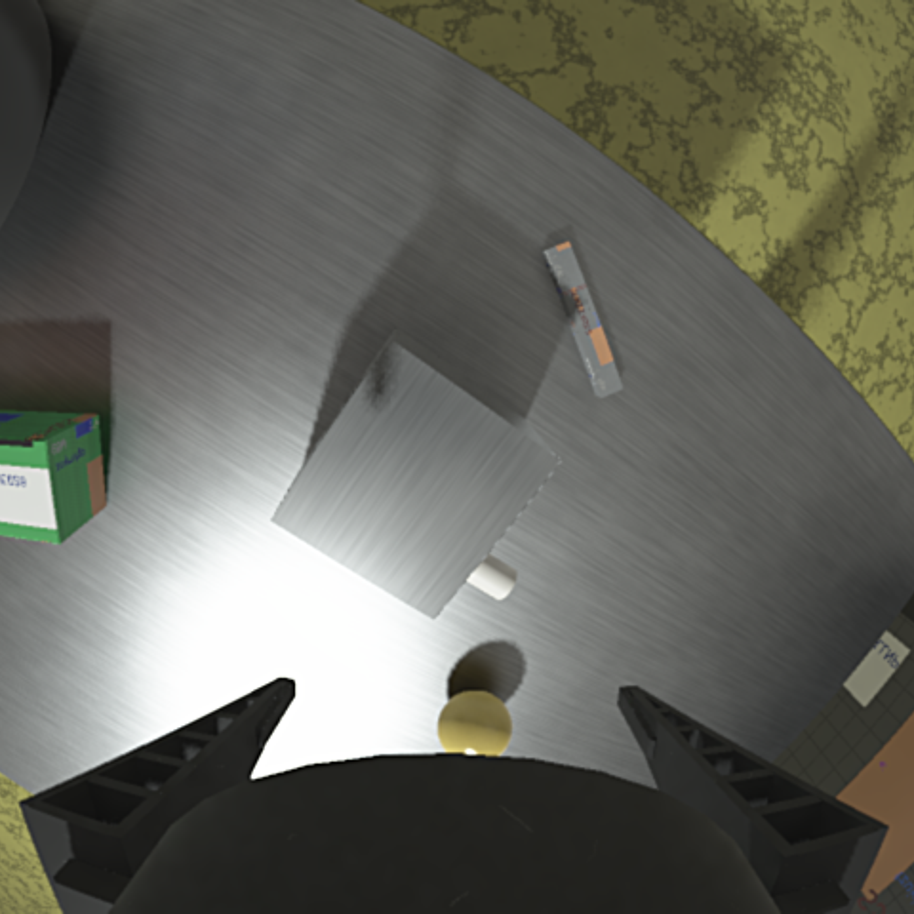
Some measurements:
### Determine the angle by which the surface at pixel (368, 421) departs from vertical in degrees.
90

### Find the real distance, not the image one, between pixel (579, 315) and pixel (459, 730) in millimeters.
202

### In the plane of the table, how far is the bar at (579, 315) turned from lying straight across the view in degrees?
67

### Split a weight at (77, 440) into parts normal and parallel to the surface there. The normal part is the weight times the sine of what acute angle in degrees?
0

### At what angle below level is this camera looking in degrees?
73

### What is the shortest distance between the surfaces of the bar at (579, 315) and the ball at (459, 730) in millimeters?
158

